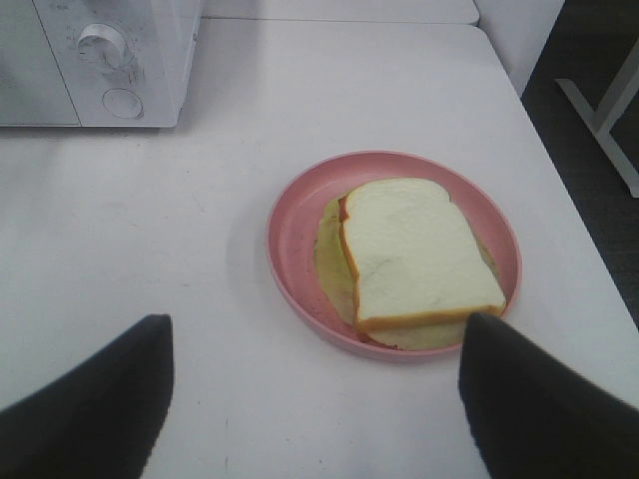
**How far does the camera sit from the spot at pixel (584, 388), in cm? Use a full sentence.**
The spot at pixel (584, 388) is at a depth of 8.5 cm.

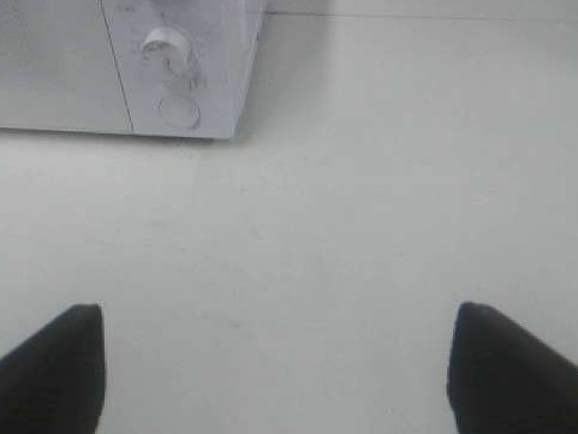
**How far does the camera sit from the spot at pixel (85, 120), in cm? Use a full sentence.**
The spot at pixel (85, 120) is at a depth of 53.6 cm.

